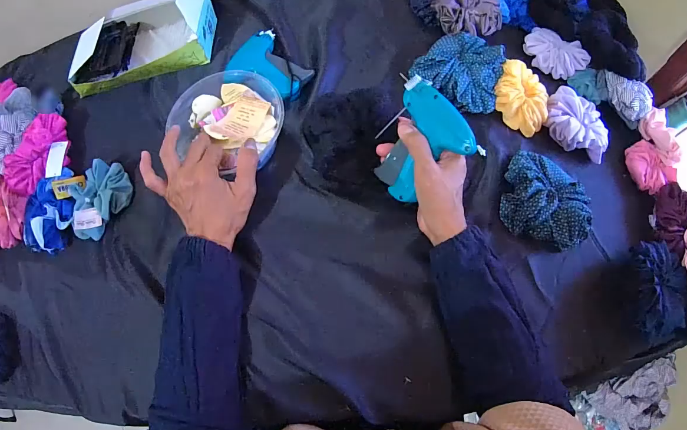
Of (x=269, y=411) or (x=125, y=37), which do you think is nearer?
(x=269, y=411)

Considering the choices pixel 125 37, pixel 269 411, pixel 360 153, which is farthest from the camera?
pixel 125 37

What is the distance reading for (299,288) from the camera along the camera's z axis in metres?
0.400

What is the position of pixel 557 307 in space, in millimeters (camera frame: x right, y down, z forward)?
(276, 115, 397)

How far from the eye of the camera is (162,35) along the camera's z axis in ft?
1.651

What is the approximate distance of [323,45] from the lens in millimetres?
508

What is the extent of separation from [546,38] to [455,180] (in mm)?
389

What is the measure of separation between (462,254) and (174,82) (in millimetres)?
478

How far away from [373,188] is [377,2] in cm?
36.1

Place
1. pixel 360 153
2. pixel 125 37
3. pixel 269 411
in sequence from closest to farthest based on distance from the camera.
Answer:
pixel 269 411 < pixel 360 153 < pixel 125 37

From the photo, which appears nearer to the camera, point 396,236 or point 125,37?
point 396,236

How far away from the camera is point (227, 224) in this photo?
0.370 m

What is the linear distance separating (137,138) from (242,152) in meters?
0.238

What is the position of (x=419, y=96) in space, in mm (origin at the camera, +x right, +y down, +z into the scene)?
(83, -131, 378)

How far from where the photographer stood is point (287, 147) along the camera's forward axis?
44.9cm

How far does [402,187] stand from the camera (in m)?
0.406

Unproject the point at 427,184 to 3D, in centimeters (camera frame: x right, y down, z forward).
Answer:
(8.5, -3.2, 36.2)

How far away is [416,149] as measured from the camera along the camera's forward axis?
369 mm

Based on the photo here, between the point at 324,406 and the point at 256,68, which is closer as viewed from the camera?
the point at 324,406

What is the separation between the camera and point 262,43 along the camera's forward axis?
49.3cm

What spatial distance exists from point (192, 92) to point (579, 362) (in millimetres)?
620

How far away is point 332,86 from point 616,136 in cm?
48.8

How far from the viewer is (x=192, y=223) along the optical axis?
0.361 metres
